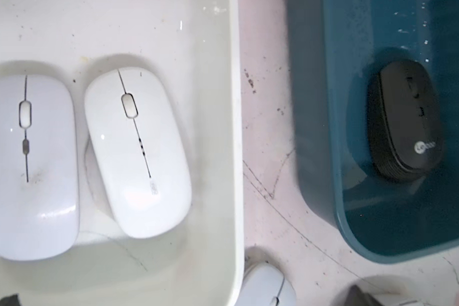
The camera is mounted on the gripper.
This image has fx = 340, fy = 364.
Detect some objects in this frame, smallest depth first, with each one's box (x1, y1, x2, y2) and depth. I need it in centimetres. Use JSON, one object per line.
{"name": "white computer mouse", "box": [84, 68, 191, 238], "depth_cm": 21.3}
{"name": "black computer mouse", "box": [367, 60, 445, 182], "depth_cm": 26.8}

